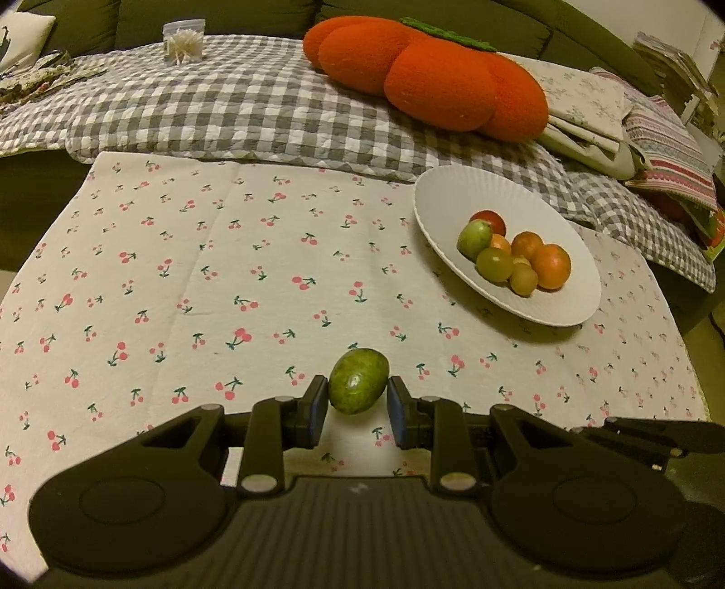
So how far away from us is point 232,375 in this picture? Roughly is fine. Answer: In camera coordinates, point 232,375 has a depth of 20 cm.
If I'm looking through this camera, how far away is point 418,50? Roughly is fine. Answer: From the viewpoint of this photo, point 418,50 is 29 cm away.
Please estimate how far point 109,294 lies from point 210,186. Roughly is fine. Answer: Measured in 3D, the distance from point 109,294 to point 210,186 is 15 cm.
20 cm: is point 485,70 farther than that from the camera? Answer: yes
